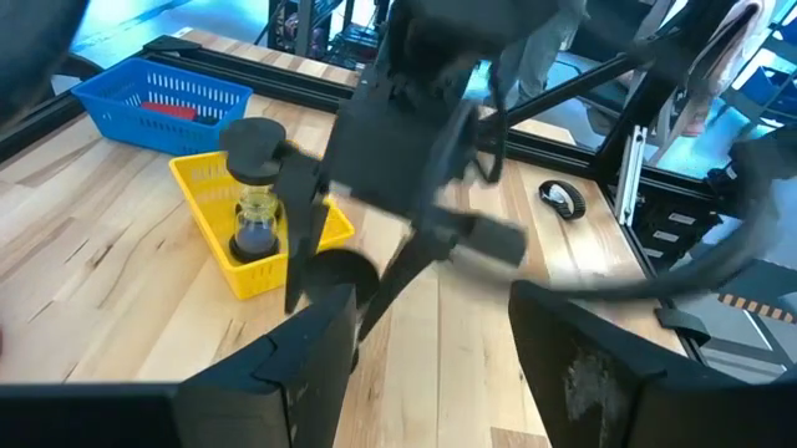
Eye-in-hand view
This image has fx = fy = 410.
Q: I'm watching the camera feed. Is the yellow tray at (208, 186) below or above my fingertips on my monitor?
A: above
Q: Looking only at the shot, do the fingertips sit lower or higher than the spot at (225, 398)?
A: higher
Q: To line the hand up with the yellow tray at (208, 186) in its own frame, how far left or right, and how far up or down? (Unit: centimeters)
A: left 20.0, down 4.1
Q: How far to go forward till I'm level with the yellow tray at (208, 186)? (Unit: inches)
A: 11.3
